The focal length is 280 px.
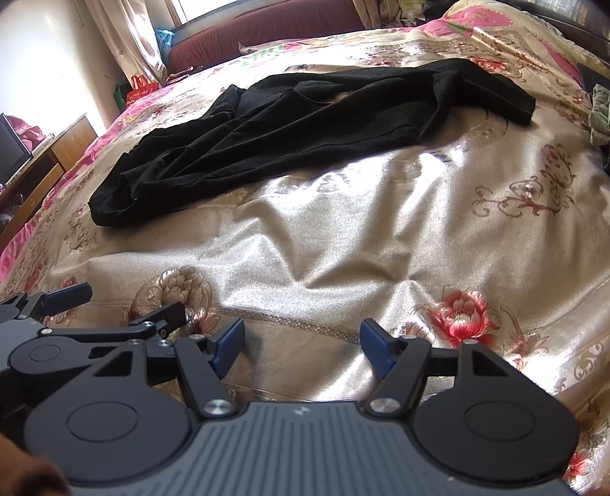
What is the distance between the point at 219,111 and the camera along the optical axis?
434mm

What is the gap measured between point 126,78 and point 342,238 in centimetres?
265.6

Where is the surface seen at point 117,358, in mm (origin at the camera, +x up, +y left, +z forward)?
(-31, 57, 70)

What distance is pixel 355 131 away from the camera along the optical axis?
320 mm

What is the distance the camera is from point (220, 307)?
0.19m

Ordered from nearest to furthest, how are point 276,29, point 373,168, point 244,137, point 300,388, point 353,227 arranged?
1. point 300,388
2. point 353,227
3. point 373,168
4. point 244,137
5. point 276,29

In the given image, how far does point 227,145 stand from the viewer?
0.33 metres

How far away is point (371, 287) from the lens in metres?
0.18

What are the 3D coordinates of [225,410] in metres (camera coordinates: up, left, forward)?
(-0.034, 0.017, 0.055)

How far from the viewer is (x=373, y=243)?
208 millimetres

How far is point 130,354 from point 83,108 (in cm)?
255.1

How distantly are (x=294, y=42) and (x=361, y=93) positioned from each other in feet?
3.10

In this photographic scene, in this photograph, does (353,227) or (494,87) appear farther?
(494,87)

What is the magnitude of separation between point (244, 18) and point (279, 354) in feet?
7.75

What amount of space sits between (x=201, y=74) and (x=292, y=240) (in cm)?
122.7

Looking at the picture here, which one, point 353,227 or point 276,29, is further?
point 276,29

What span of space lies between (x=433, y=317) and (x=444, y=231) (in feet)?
0.25

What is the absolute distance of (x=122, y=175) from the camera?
12.50 inches

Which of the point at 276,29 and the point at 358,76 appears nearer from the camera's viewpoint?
the point at 358,76

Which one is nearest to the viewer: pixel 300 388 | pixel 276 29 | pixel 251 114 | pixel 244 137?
pixel 300 388

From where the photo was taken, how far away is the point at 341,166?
27.9cm

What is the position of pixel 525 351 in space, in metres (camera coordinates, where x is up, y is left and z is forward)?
(-0.057, -0.135, 0.125)

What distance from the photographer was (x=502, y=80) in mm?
335
